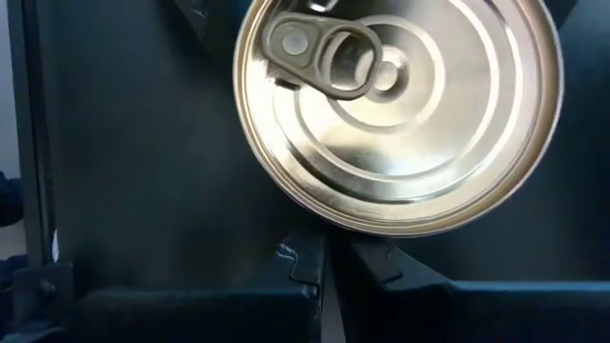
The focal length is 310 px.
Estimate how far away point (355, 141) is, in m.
0.095
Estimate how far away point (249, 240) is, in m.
0.126
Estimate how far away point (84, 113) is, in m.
0.127
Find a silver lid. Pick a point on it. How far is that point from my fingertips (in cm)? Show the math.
Where the fingertips would meet: pixel (333, 224), depth ~ 10.9 cm
Silver lid: pixel (401, 160), depth ~ 9.3 cm
Ahead = object depth - fingertip depth = 9.3 - 10.9 = -1.6 cm
Right of the fingertips ~ 1.9 cm
Down from the fingertips ~ -2.2 cm
Distance = sqrt(ahead**2 + right**2 + down**2) = sqrt((-1.6)**2 + 1.9**2 + (-2.2)**2) = 3.3 cm
